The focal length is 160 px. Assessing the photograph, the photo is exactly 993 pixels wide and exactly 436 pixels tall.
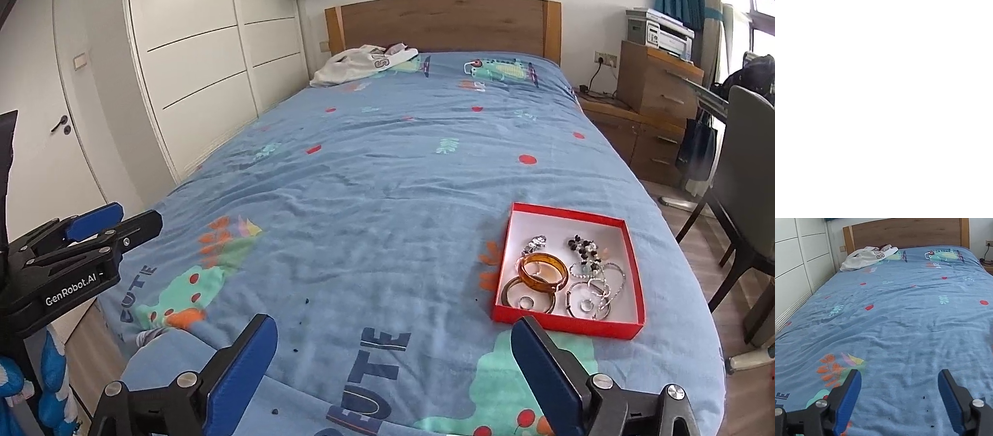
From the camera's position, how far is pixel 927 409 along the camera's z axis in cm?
31.6

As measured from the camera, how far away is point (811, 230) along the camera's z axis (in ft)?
4.857

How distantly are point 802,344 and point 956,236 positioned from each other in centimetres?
193.7

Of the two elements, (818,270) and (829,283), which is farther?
(818,270)

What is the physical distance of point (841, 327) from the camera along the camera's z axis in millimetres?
635

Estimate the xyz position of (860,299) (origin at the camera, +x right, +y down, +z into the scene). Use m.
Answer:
(-0.128, -0.145, 0.842)

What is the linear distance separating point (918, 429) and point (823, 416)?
28.9cm

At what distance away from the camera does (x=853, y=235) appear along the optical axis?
5.880ft

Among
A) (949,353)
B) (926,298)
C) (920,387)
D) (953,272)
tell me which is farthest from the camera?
(953,272)

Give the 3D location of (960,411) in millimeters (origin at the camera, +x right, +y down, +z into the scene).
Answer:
(37, 43, 66)

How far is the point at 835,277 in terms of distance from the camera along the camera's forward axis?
139.5cm

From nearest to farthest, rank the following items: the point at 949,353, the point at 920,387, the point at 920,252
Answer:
the point at 920,387
the point at 949,353
the point at 920,252

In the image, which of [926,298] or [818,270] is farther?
[818,270]

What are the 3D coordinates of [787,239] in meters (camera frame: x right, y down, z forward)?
(-0.919, -0.805, 1.118)

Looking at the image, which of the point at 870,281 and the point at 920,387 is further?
the point at 870,281

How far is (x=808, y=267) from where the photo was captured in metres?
1.517

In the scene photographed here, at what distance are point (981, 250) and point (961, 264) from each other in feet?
2.640

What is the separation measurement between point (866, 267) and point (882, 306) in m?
0.884

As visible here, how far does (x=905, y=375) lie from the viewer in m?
0.413

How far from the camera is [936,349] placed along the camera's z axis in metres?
0.458

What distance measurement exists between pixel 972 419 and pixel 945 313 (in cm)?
59.6

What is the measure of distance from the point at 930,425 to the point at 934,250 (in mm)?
1573

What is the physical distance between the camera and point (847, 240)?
6.003 feet
